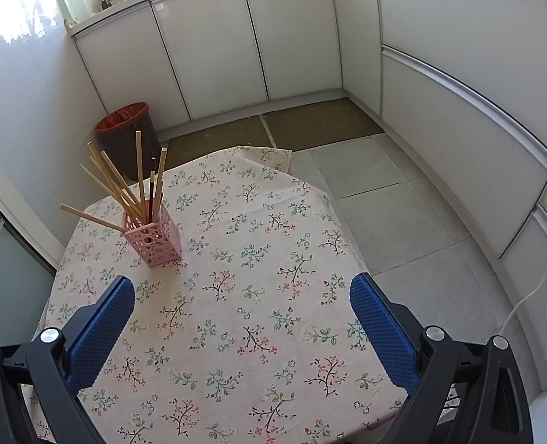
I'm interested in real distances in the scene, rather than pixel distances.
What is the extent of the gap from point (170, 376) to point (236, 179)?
417mm

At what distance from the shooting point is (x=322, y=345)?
1.094 feet

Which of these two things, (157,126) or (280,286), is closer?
(280,286)

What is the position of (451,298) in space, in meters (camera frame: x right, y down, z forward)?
(0.472, 0.205, 0.576)

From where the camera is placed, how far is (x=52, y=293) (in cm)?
43.1

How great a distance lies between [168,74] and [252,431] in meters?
1.287

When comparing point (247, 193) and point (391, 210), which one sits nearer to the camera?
point (247, 193)

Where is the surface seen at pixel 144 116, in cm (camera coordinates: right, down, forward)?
(-52.1, -42.8, 94.7)

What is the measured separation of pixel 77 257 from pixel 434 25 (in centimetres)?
107.1

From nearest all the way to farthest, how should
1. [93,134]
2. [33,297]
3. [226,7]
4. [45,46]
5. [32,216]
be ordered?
1. [33,297]
2. [32,216]
3. [45,46]
4. [226,7]
5. [93,134]

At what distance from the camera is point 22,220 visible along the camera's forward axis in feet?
1.307

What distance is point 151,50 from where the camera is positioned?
0.915 metres

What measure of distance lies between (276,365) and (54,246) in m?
0.582

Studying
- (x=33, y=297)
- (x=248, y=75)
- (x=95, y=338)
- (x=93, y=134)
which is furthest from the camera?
(x=248, y=75)

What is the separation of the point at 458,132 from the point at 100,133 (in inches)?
49.40

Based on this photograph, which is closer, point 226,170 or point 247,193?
point 247,193

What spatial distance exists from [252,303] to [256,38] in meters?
1.109

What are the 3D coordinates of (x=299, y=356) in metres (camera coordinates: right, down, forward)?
(0.038, 0.180, 0.328)

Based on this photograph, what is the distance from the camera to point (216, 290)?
0.413 m

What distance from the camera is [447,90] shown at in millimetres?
555

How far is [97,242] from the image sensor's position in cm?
52.1

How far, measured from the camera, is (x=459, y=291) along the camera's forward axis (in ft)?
1.902

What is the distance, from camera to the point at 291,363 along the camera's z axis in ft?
1.062
